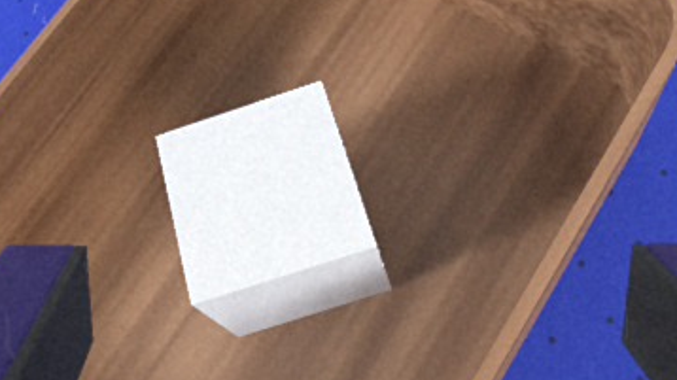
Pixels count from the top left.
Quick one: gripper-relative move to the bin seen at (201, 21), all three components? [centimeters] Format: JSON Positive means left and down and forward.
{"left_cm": 3.4, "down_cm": -0.7, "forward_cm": 16.3}
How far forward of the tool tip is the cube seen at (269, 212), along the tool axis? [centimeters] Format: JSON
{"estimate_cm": 7.5}
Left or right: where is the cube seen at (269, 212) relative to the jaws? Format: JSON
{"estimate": "left"}
